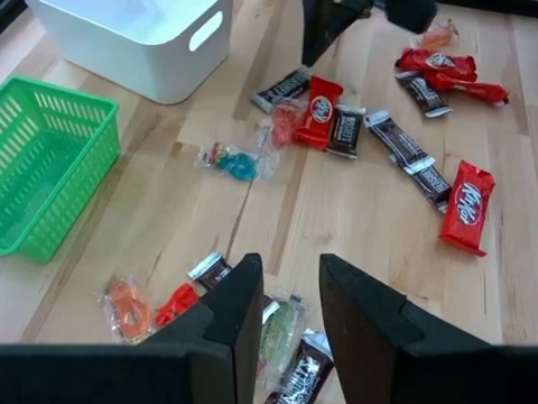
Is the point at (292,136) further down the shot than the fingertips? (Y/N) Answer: N
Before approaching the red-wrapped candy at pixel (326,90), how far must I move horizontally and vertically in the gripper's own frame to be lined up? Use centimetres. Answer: 6 centimetres to the right; 4 centimetres up
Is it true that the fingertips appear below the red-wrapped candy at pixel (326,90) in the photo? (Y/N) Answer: Y
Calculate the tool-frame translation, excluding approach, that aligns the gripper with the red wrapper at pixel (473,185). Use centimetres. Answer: 18 centimetres to the right; 4 centimetres down
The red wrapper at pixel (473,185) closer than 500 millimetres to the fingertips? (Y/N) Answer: Y
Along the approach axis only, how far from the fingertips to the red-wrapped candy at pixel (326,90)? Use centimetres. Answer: roughly 32 centimetres
